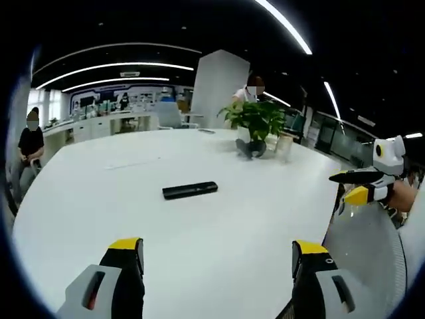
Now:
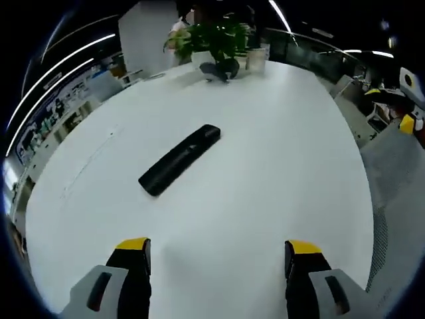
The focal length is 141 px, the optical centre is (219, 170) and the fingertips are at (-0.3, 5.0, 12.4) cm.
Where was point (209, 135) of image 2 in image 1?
[209, 188]
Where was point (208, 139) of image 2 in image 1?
[208, 189]
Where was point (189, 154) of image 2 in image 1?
[194, 191]
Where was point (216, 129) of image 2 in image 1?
[216, 186]
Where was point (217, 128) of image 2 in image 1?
[216, 186]
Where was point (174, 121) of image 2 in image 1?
[198, 171]
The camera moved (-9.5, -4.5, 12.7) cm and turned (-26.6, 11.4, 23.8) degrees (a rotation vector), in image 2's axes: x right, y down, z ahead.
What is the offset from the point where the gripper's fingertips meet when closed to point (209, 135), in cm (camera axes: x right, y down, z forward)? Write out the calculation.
In image 1: (209, 188)
Lens distortion: small
With the camera's turn undone = (209, 188) rotated by (26.6, -11.4, -23.8) degrees = (174, 131)
Disparity in x = 174 - 209 = -35 px
Pixels from centre = 174 - 219 = -45 px
Depth = (focal length × move right - pixels from centre × move ahead) / disparity = (141 × (-9.5) - (-45) × 12.7) / (-35) = (-1339.5 - (-571.5)) / (-35) = -768 / (-35) = 21.9 cm
Right of the camera = (x - centre x) × depth / focal length = (209 - 219) × 21.9 / 141 = -1.6 cm
Down from the camera = (y - centre y) × depth / focal length = (135 - 170) × 21.9 / 141 = -5.4 cm
Offset = (right, down, depth) - fingertips = (-1.6, -5.4, 21.9) - (-0.3, 5.0, 12.4) = (-1.3, -10.4, 9.5) cm
Would closing now pinch that exact spot? no
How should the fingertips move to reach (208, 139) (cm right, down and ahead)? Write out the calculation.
In image 1: (208, 189)
Lens distortion: small
With the camera's turn undone = (208, 189) rotated by (26.6, -11.4, -23.8) degrees = (173, 132)
Disparity in x = 173 - 208 = -35 px
Pixels from centre = 173 - 219 = -46 px
Depth = (focal length × move right - pixels from centre × move ahead) / disparity = (141 × (-9.5) - (-46) × 12.7) / (-35) = (-1339.5 - (-584.2)) / (-35) = -755.3 / (-35) = 21.6 cm
Right of the camera ≈ -1.7 cm
Down from the camera ≈ -4.9 cm
Offset = (right, down, depth) - fingertips = (-1.7, -4.9, 21.6) - (-0.3, 5.0, 12.4) = (-1.4, -9.9, 9.2) cm
Would closing now pinch that exact spot? no
